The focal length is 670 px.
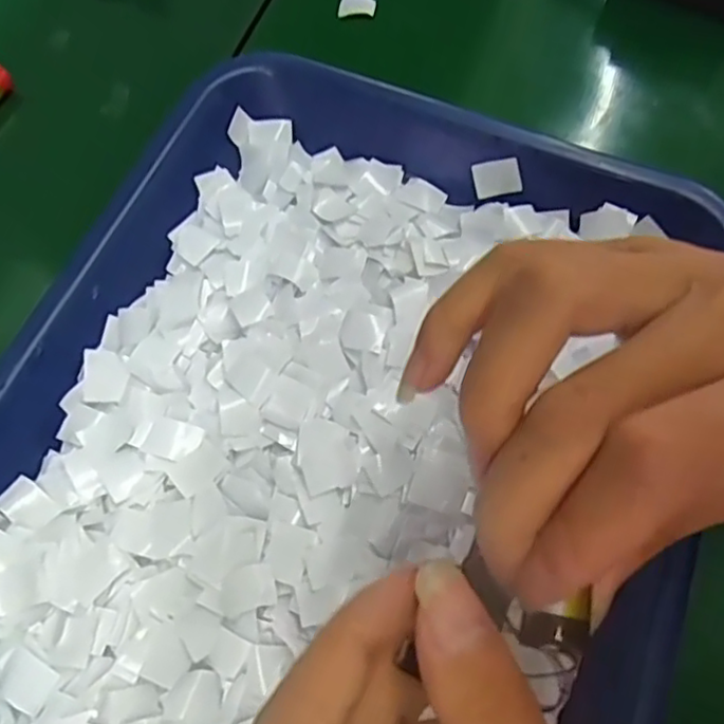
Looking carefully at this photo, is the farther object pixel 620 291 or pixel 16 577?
pixel 16 577

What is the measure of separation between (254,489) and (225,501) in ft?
0.036

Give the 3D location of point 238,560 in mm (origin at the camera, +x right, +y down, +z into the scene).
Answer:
(-43, 70, 241)

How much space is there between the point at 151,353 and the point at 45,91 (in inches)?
7.36

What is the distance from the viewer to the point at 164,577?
0.798 feet

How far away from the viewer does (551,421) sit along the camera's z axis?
0.451ft

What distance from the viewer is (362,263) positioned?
0.287 m

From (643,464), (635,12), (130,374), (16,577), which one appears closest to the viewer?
(643,464)

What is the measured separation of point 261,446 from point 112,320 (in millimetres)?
79

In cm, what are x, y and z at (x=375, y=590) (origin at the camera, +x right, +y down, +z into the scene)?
(0.3, 5.2, 15.4)

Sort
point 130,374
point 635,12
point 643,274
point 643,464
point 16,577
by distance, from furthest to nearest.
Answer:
point 635,12 → point 130,374 → point 16,577 → point 643,274 → point 643,464

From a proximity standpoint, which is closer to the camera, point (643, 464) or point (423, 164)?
point (643, 464)

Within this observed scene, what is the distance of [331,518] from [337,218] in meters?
0.131

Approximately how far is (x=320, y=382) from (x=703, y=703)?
20.3 centimetres

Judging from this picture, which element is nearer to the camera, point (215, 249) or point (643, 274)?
point (643, 274)

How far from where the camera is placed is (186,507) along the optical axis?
25.0cm

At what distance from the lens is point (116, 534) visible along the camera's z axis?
0.805 ft

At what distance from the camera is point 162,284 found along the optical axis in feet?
0.941

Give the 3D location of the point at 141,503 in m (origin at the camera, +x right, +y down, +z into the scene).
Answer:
(-0.081, 0.052, 0.252)

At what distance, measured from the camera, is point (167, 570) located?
0.802 feet

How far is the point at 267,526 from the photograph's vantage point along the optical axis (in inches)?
9.71

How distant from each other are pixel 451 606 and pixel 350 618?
0.89 inches

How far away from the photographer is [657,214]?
283mm
